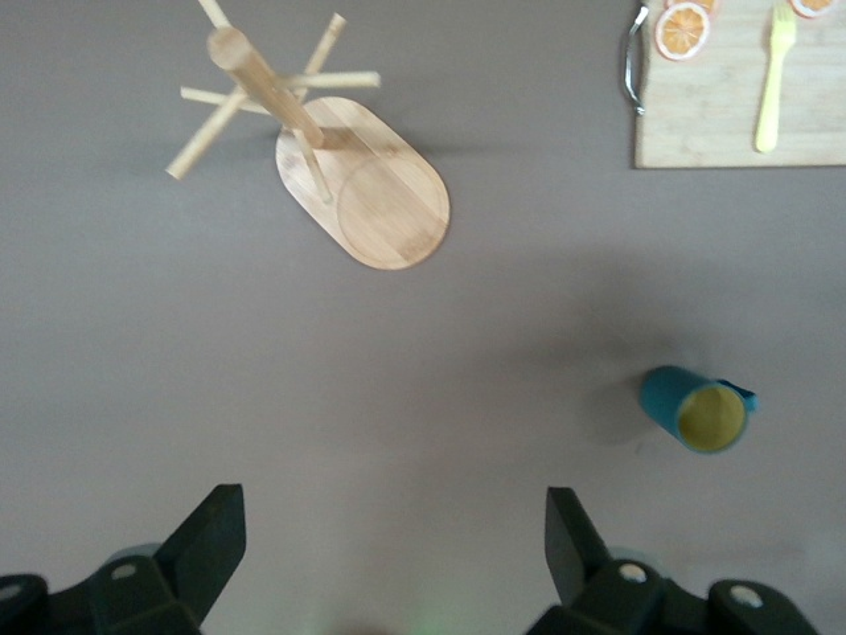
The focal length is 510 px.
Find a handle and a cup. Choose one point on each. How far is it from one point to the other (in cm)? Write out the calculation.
Handle: at (768, 125), depth ≈ 58.5 cm
Cup: at (703, 410), depth ≈ 61.1 cm
Difference across the image ≈ 33.9 cm
Depth difference = 61.1 - 58.5 = 2.6 cm
Total distance = sqrt(difference across the image^2 + depth difference^2) = sqrt(33.9^2 + 2.6^2) = 34.0 cm
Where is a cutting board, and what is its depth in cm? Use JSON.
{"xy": [701, 99], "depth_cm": 58.2}
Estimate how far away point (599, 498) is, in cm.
67.7
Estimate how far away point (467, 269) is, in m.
0.62
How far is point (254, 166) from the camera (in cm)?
58.8
